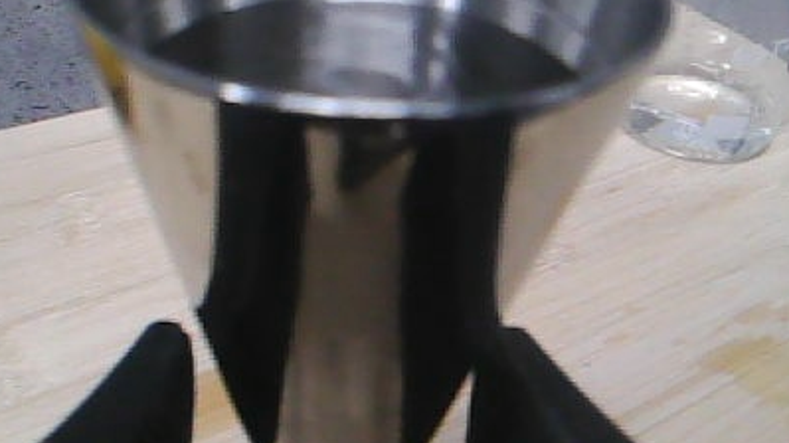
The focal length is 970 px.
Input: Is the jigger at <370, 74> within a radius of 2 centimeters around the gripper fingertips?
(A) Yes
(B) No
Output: (B) No
